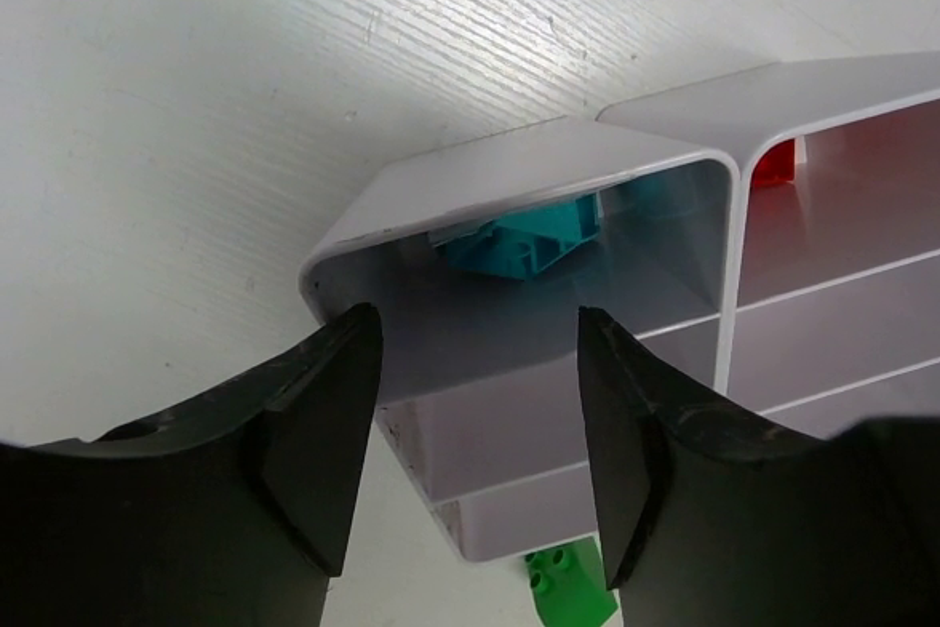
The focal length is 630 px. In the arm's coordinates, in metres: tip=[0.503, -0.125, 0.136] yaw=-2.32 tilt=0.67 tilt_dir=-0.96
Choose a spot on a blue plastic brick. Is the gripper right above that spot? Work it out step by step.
Blue plastic brick: at (517, 245)
Where the gripper would land: (455, 261)
Error right in the image ≈ 0.018 m
Error up in the image ≈ 0.007 m
Image right, in the arm's axes = (cos(yaw), sin(yaw)) = (cos(-2.32), sin(-2.32)) = (-0.681, -0.732)
Image up, in the arm's axes = (-sin(yaw), cos(yaw)) = (0.732, -0.681)
Move = error right × image right + error up × image up = 0.018 × (-0.681, -0.732) + 0.007 × (0.732, -0.681) = (-0.007, -0.018) m
Target = tip + move = (0.503, -0.125) + (-0.007, -0.018) = (0.496, -0.143) m
Length of the move = √((-0.007)² + (-0.018)²) = 0.019 m
Lined up (within 0.02 m)? 0.019 < 0.02, so yes
